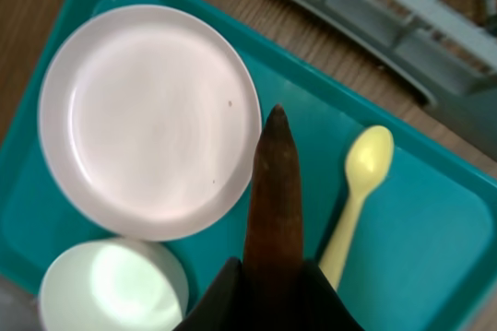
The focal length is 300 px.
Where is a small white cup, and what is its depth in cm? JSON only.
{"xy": [114, 288], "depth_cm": 28.1}
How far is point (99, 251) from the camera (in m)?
0.263
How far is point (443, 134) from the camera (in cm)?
24.0
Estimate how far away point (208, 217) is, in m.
0.252
